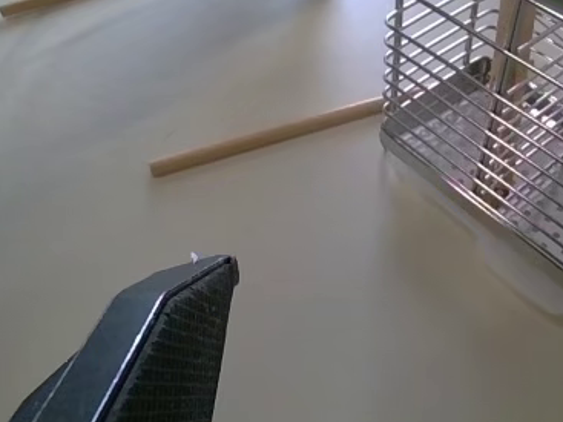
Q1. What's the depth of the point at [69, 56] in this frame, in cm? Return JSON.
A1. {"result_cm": 41.7}

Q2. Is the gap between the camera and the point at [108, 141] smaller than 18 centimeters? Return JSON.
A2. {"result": false}

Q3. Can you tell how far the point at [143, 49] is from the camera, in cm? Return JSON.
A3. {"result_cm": 41.6}

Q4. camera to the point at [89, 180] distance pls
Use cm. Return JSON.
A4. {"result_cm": 34.7}

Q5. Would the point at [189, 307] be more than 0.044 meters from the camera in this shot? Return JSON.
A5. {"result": true}

